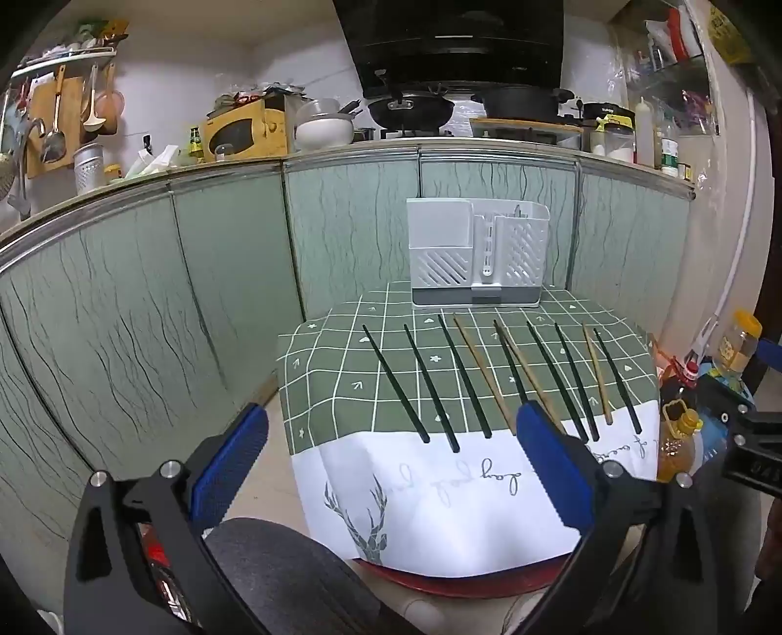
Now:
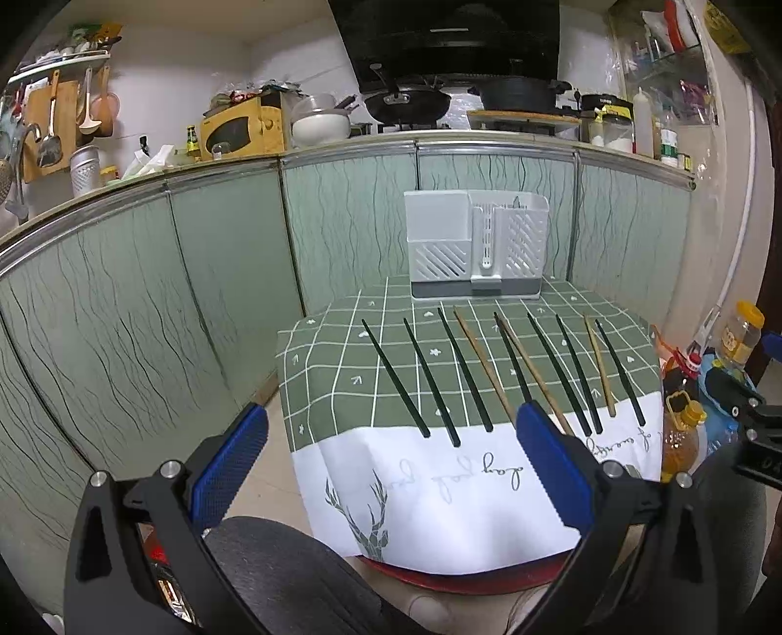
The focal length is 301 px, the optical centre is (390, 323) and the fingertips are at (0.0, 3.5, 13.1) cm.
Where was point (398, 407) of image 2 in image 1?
[398, 413]
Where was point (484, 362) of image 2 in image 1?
[483, 369]
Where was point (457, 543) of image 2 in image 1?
[455, 547]
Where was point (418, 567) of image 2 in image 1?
[416, 570]
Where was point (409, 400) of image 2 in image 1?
[409, 405]
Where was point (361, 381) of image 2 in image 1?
[362, 386]
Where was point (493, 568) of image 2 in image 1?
[490, 571]
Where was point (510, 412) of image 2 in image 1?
[509, 419]
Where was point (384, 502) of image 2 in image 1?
[384, 506]
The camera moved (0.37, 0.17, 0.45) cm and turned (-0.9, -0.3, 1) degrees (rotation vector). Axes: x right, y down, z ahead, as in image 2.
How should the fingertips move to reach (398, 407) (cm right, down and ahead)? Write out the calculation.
Match in image 1: (398, 413)
Lens distortion: small
Corrected for the turn = (398, 413) rotated by (0.9, 0.3, -1) degrees = (401, 408)
Shift in x = 401 − 398 = 3 px, too small to triangulate
Depth ≈ 31.3 cm
Right of the camera ≈ 0.8 cm
Down from the camera ≈ 9.0 cm
From the fingertips = (right, down, depth) − fingertips = (0.8, 9.0, 31.3) − (0.0, 3.5, 13.1) = (0.8, 5.5, 18.2) cm
Would closing now pinch that exact spot? no
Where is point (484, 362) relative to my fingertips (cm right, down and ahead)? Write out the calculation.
Match in image 1: (483, 369)
Lens distortion: small
Corrected for the turn = (483, 369) rotated by (0.9, 0.3, -1) degrees = (485, 363)
Shift in x = 485 − 484 = 1 px, too small to triangulate
Depth ≈ 36.5 cm
Right of the camera ≈ 11.8 cm
Down from the camera ≈ 4.9 cm
From the fingertips = (right, down, depth) − fingertips = (11.8, 4.9, 36.5) − (0.0, 3.5, 13.1) = (11.8, 1.4, 23.4) cm
Would closing now pinch that exact spot? no
